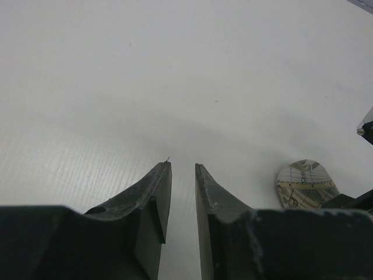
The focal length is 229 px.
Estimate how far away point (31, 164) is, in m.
0.203
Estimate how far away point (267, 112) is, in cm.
29.9
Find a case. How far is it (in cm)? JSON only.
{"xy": [306, 182], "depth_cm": 24.2}
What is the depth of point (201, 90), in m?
0.278
